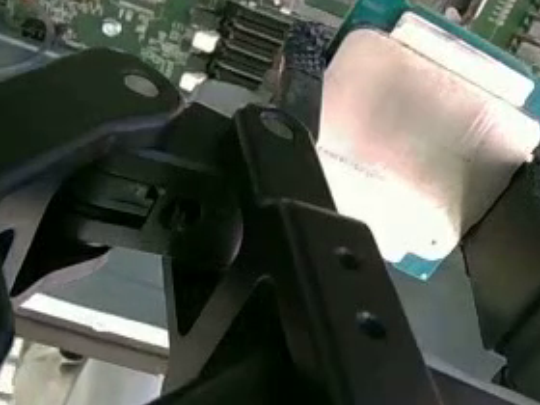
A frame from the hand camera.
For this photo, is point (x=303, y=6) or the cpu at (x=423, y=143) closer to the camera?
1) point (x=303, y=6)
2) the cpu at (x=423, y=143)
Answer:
2)
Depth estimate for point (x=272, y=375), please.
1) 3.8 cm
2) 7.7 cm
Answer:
2)
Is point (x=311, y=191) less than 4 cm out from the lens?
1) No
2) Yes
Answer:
1)
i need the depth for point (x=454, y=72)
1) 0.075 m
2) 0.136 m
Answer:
2)
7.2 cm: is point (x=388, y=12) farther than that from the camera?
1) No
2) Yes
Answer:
2)
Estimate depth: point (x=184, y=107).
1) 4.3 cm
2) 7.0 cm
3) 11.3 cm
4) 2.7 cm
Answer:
3)
